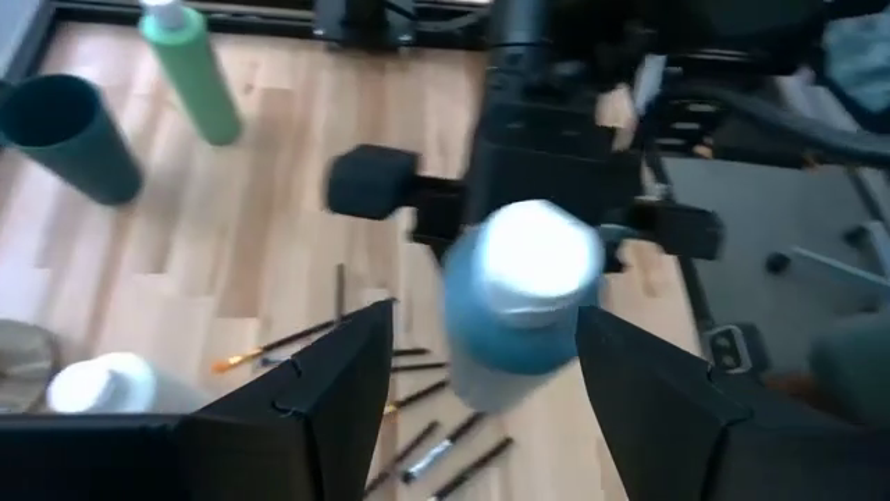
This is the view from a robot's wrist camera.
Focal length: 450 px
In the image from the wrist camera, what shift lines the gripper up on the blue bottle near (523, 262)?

0.7 centimeters right, 1.8 centimeters up

